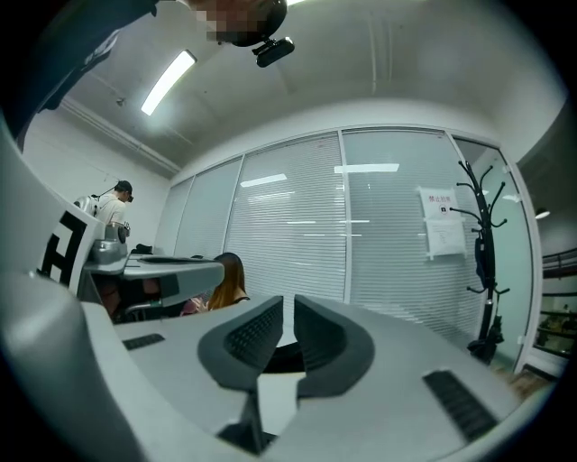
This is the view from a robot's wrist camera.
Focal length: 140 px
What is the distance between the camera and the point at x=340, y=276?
30.9 inches
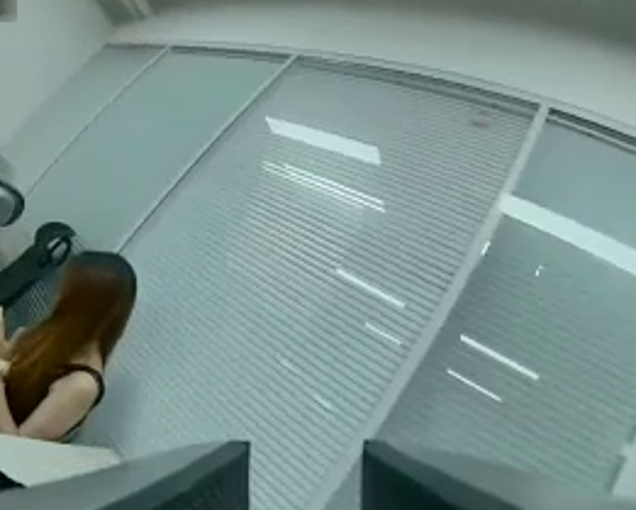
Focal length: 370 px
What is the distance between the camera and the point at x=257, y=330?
37.3 inches
